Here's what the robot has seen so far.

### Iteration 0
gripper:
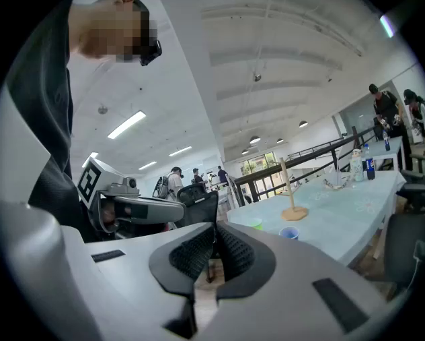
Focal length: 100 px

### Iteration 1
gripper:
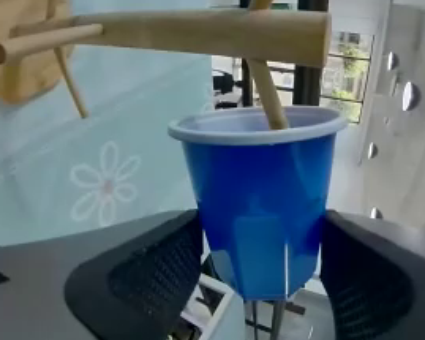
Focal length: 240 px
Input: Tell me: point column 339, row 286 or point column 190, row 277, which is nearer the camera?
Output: point column 339, row 286
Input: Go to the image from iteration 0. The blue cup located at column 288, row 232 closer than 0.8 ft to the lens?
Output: No.
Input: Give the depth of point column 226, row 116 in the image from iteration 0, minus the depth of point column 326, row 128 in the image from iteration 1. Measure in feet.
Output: 13.1
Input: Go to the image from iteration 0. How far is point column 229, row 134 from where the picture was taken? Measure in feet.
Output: 17.1
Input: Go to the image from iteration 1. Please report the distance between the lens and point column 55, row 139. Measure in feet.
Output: 1.1
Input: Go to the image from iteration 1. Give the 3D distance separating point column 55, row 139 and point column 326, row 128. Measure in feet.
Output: 1.2
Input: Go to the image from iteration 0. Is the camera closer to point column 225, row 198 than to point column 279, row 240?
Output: No.
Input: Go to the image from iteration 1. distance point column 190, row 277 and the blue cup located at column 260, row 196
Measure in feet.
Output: 0.2
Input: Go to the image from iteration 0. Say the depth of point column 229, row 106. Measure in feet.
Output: 11.6
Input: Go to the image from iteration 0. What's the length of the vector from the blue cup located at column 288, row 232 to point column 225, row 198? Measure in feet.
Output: 5.2
